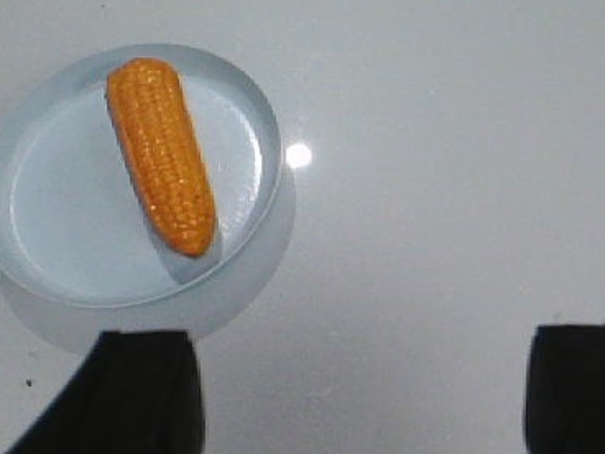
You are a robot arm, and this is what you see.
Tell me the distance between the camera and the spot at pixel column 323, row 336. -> 0.449m
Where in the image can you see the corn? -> column 163, row 155
